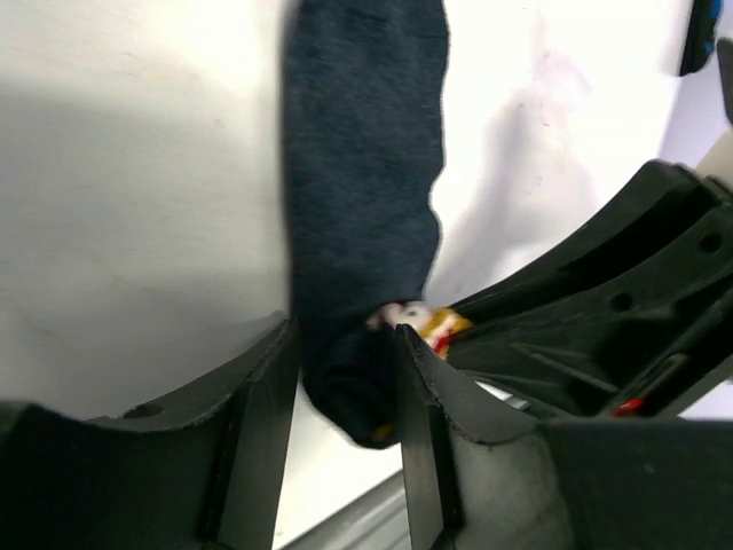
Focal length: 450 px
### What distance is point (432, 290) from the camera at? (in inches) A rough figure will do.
Approximately 9 inches.

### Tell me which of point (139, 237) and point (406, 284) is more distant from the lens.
Point (406, 284).

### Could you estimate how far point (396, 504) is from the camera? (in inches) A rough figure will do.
Approximately 10 inches.

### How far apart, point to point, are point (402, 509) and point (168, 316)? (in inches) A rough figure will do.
Approximately 8 inches.

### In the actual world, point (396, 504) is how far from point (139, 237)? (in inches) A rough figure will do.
Approximately 9 inches.

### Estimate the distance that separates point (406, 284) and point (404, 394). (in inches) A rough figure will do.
Approximately 3 inches.

